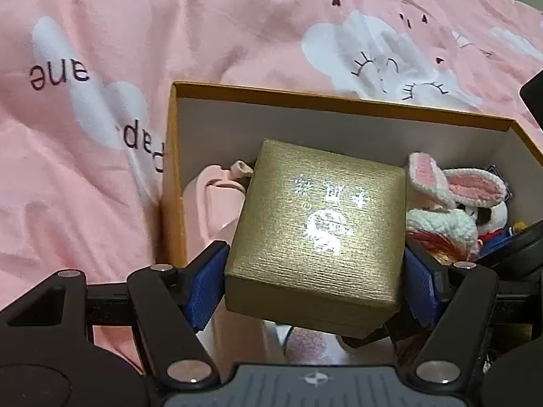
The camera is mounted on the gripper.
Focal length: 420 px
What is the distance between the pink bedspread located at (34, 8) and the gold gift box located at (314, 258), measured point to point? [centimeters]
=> 26.5
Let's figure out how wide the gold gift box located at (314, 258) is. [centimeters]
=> 5.2
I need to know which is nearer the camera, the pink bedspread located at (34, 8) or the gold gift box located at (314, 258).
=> gold gift box
